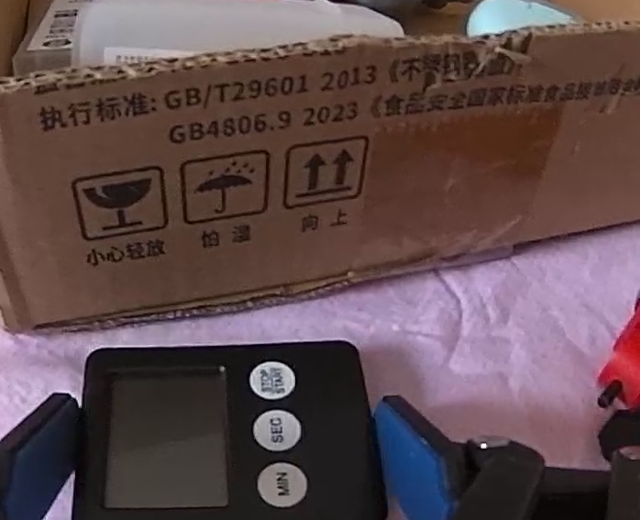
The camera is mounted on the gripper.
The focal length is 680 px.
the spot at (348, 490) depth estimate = 13.9 cm
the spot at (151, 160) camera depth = 14.2 cm
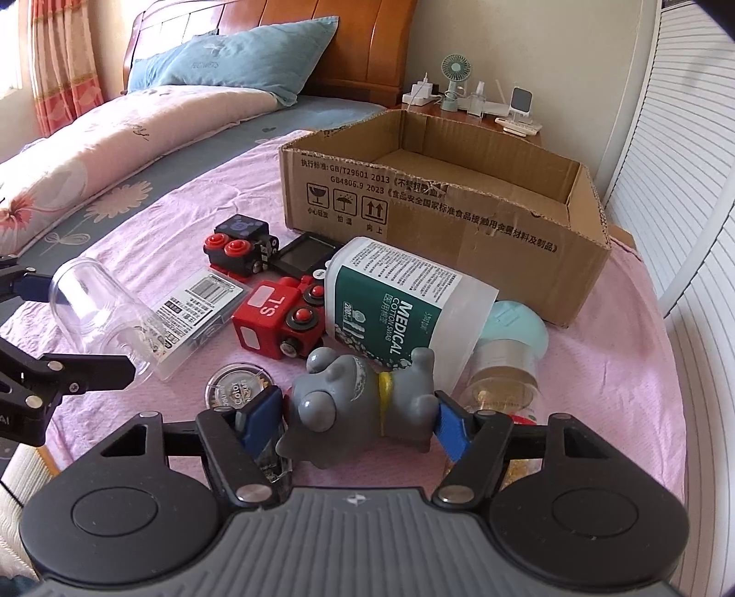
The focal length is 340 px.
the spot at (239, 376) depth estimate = 17.7 cm
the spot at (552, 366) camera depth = 20.4 cm
